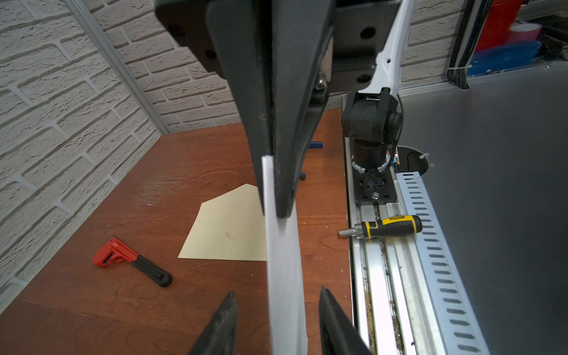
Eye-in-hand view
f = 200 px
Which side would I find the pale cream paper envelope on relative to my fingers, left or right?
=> left
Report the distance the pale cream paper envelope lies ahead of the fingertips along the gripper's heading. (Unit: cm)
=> 26.1 centimetres
